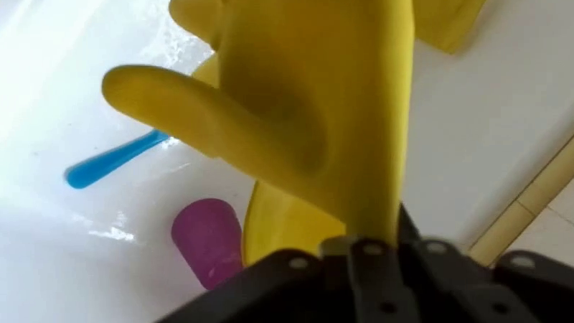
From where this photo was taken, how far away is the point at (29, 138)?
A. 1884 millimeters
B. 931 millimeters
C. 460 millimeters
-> C
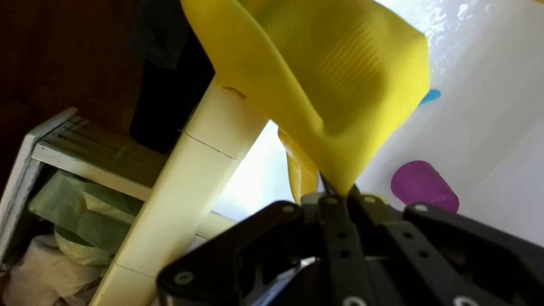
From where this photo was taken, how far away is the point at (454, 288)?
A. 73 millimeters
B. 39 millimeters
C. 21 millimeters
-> A
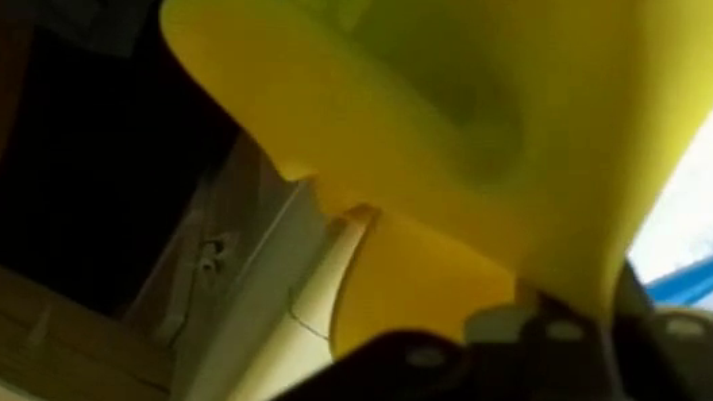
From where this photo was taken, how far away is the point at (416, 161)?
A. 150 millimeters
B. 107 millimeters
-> A
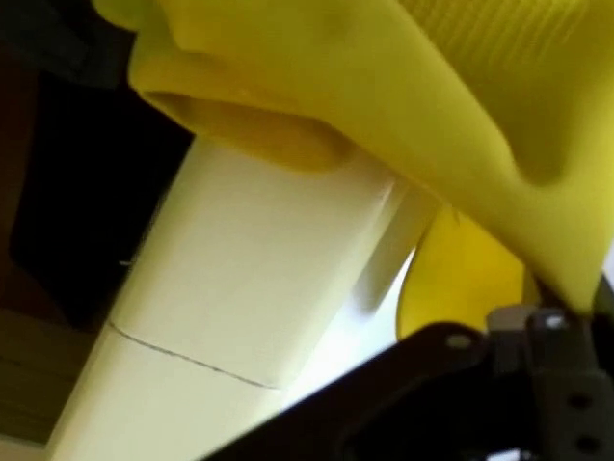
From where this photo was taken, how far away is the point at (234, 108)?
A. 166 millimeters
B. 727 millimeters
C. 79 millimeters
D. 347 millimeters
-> A
